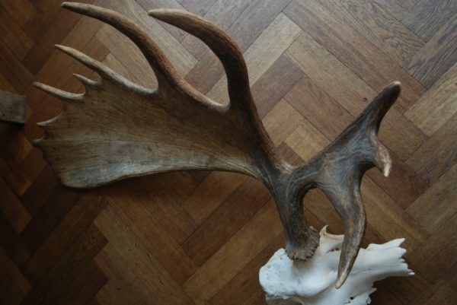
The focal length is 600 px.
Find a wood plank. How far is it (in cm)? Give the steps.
Pixel: (353, 93)
Opposite edges: (293, 43), (417, 147)
Apparent size = sqrt((417 - 293)^2 + (147 - 43)^2) = 162 px
Physical size: about 30.0 cm
Depth = focal length * physical size / apparent size = 600 * 30.0 / 162 = 111.1 cm
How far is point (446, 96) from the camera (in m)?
1.067
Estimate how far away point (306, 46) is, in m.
1.132
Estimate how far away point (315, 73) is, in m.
1.126
